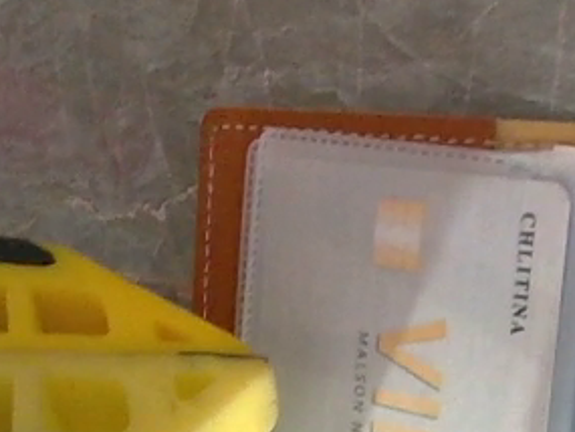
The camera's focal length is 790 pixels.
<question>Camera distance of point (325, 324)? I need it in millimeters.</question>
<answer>That's 135 mm.</answer>
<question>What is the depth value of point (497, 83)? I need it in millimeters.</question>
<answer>Estimated at 121 mm.</answer>
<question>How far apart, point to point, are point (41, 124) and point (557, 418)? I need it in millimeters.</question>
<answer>I get 140 mm.</answer>
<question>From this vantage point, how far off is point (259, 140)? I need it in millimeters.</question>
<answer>145 mm.</answer>
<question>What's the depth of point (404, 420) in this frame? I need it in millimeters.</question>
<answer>Looks like 125 mm.</answer>
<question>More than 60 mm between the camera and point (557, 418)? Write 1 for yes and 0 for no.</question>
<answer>1</answer>
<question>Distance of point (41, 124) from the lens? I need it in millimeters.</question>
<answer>Depth: 198 mm.</answer>
